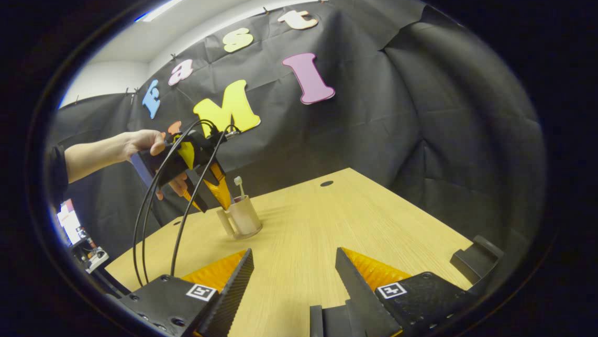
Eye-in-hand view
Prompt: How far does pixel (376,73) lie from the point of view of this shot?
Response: 62.4 centimeters

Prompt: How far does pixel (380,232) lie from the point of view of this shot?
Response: 24.7 centimeters

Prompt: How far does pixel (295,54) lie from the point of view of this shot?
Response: 66.9 centimeters

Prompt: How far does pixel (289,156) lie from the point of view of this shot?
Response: 76.1 centimeters

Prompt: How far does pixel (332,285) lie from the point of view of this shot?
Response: 16.6 centimeters

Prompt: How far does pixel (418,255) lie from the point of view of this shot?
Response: 15.4 centimeters

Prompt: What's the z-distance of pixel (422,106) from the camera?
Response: 54.5 centimeters

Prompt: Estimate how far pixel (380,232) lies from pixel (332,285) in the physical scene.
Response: 13.6 centimeters

